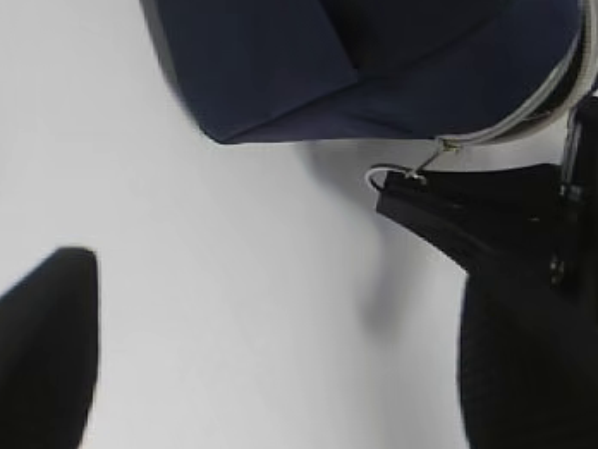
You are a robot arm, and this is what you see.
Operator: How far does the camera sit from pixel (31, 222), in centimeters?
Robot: 35.6 cm.
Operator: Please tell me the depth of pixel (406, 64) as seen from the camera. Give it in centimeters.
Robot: Close to 26.2 cm.
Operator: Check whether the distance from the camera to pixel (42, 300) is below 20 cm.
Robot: Yep.
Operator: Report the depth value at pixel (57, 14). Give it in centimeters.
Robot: The depth is 36.6 cm.
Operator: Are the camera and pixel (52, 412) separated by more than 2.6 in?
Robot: Yep.
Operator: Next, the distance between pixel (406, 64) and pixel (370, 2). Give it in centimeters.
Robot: They're about 2.3 cm apart.
